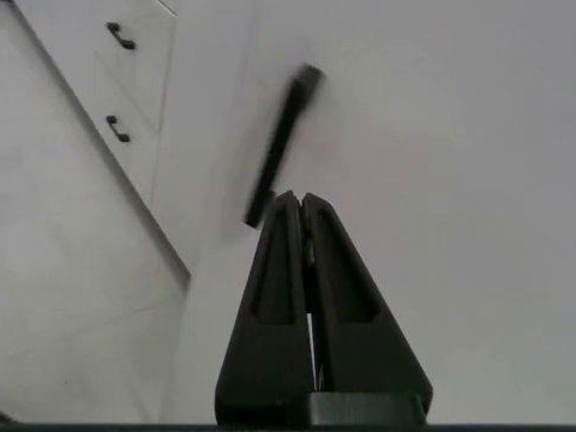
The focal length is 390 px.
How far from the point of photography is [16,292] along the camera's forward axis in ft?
2.405

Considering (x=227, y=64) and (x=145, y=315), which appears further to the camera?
(x=145, y=315)

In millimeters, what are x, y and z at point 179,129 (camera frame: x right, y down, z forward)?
(-210, -167, 748)

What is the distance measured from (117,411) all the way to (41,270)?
0.339 metres

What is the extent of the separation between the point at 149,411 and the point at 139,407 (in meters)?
0.018

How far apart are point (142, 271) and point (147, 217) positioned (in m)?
0.166

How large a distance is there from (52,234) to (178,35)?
51.8cm

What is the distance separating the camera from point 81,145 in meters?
1.064

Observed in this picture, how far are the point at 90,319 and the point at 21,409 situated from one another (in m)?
0.180

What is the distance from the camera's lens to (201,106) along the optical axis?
66.9 centimetres

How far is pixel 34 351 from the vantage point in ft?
2.192

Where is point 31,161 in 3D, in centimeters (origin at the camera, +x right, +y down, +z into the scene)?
(-65.3, -13.9, 96.6)

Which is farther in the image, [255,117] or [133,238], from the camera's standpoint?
[133,238]

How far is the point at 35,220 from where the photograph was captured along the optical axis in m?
0.861

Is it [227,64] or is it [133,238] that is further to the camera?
[133,238]

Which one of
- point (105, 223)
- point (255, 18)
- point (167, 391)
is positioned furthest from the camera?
point (105, 223)

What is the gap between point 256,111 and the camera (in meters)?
0.557

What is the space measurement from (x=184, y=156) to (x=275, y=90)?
31.1 cm

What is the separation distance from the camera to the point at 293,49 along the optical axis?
0.475 metres

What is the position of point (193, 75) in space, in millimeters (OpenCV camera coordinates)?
(-162, -241, 665)

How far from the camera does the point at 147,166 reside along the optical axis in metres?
0.911

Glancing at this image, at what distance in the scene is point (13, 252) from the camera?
0.790m

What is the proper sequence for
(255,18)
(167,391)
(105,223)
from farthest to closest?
(105,223) → (167,391) → (255,18)
